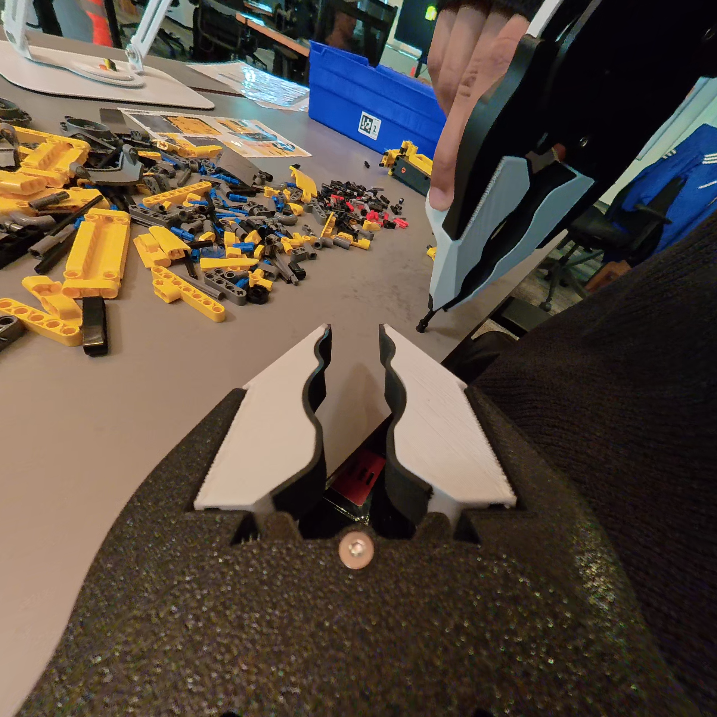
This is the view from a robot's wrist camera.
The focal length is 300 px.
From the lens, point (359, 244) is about 294 mm away.
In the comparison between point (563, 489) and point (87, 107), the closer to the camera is point (563, 489).
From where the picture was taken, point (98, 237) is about 195 mm away.
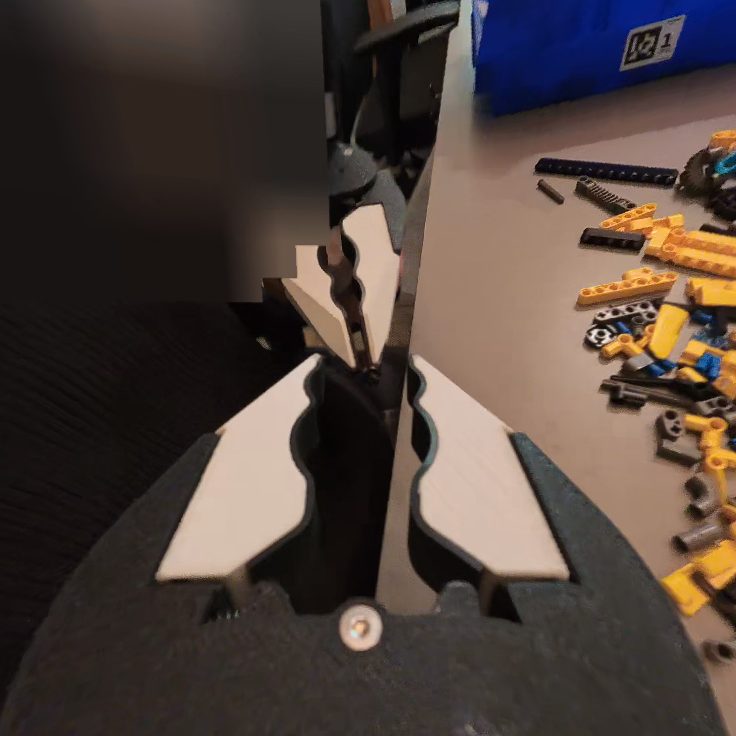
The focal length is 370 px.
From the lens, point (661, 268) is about 247 mm away.
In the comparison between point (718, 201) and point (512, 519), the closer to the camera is point (512, 519).
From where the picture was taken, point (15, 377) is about 144 mm away.
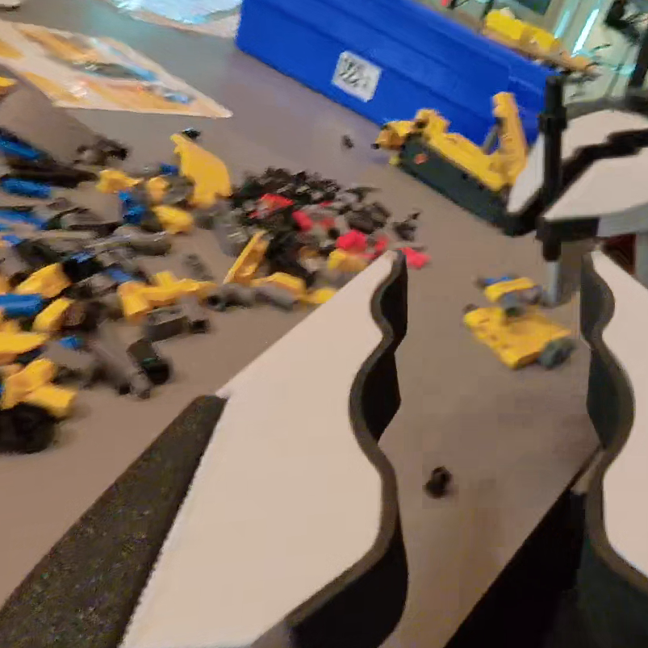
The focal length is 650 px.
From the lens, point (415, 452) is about 236 mm away.
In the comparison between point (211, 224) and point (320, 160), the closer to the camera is point (211, 224).
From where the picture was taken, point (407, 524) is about 205 mm away.
